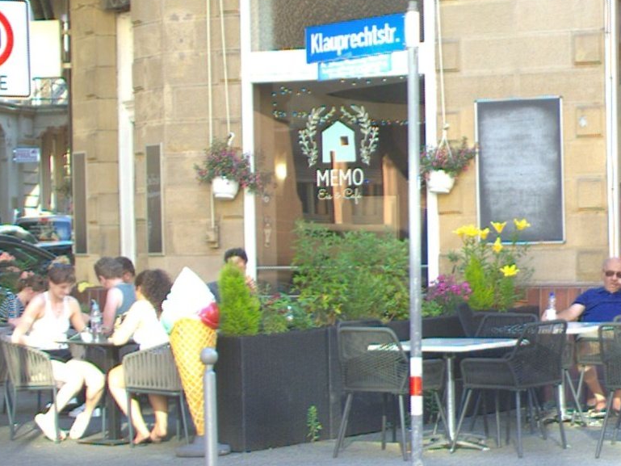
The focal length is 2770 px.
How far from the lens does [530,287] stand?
21.8 metres

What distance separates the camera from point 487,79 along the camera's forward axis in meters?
23.1

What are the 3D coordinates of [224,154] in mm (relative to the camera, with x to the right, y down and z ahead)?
(-760, -682, 24456)

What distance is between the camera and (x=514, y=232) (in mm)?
21772

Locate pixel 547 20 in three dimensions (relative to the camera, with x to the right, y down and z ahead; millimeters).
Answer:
(1955, -1745, 22804)

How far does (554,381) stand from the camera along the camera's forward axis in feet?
60.4

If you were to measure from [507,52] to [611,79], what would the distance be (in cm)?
99

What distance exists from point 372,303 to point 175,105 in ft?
16.8

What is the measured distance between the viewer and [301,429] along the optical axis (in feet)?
63.6

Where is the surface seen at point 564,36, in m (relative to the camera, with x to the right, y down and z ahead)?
(2.09, -1.60, 22.75)

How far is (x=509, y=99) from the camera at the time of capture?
2299 cm

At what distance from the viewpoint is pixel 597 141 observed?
2254 centimetres

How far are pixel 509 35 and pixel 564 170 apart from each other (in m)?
1.22

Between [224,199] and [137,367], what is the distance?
14.6ft

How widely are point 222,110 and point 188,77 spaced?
455mm

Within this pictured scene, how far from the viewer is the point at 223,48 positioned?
24429 mm

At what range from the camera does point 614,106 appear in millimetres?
22492

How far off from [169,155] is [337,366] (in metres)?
5.71
